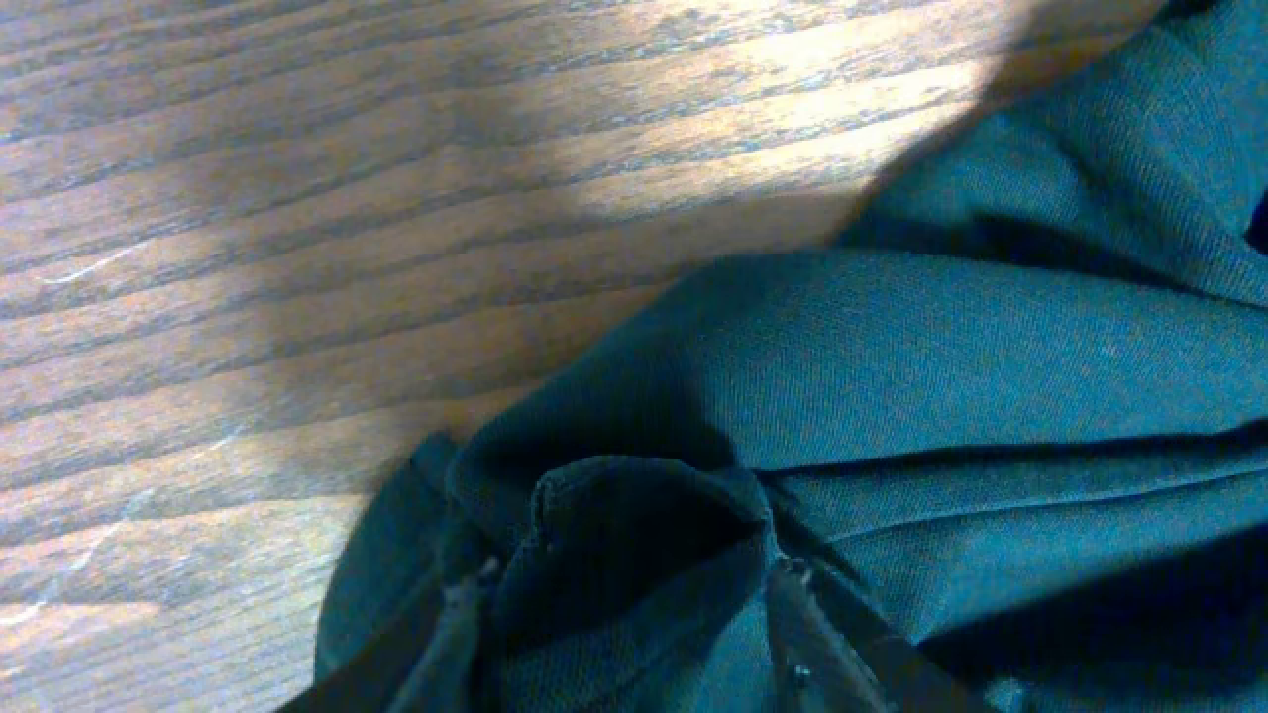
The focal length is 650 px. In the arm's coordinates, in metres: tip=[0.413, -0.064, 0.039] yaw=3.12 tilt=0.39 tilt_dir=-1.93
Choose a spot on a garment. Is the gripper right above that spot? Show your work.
Garment: pixel (940, 407)
Where the gripper would land: (632, 585)
Gap right in the picture ≈ 0.063 m
Gap up in the picture ≈ 0.022 m
Picture right, in the arm's axes = (cos(yaw), sin(yaw)) = (cos(3.12), sin(3.12)) = (-1.000, 0.022)
Picture up, in the arm's axes = (-sin(yaw), cos(yaw)) = (-0.022, -1.000)
Move = gap right × picture right + gap up × picture up = 0.063 × (-1.000, 0.022) + 0.022 × (-0.022, -1.000) = (-0.063, -0.021) m
New position = tip + move = (0.413, -0.064) + (-0.063, -0.021) = (0.350, -0.085) m
Length of the move = √((-0.063)² + (-0.021)²) = 0.066 m
Lined up (within 0.02 m)? 0.066 ≥ 0.02, so no
